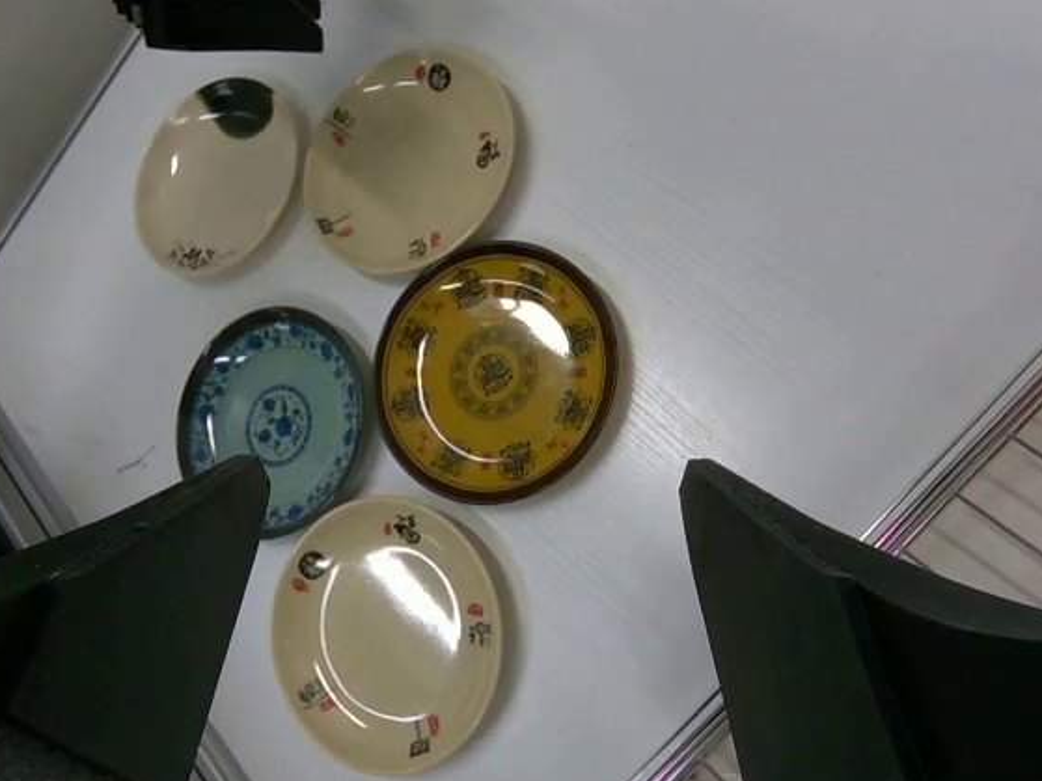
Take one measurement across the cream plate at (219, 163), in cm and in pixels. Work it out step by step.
True size ≈ 15.0 cm
Opposite edges: (171, 268), (263, 85)
Apparent size = √((263 - 171)² + (268 - 85)²) = 205 px
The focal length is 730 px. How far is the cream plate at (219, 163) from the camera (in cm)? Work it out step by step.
Depth = focal length × true size / apparent size = 730 × 15.0 / 205 = 53.4 cm
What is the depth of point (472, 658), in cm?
39.8
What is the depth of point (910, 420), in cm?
33.9
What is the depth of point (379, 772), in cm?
40.3
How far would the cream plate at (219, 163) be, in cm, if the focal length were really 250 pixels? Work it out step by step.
Depth = focal length × true size / apparent size = 250 × 15.0 / 205 = 18.3 cm
